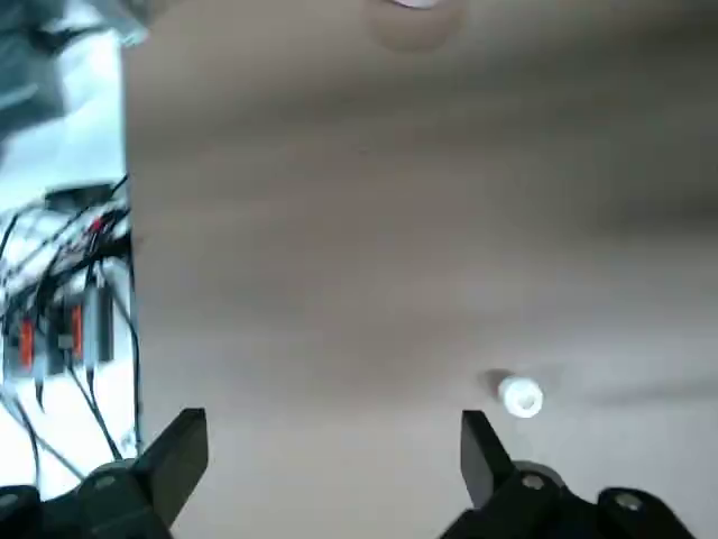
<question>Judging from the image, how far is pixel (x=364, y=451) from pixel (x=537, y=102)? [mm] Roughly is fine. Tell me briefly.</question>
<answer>My estimate is 435 mm.</answer>
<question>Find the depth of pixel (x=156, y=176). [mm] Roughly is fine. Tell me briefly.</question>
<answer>Pixel (x=156, y=176) sits about 541 mm away.</answer>
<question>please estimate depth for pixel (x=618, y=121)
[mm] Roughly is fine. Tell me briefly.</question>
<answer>I'd say 476 mm.</answer>
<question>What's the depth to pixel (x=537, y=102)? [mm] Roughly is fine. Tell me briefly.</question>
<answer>I'd say 489 mm.</answer>
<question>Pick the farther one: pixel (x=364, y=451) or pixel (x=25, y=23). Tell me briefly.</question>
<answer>Pixel (x=25, y=23) is deeper.</answer>
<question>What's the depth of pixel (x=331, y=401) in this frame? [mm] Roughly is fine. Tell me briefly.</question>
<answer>I'd estimate 483 mm.</answer>
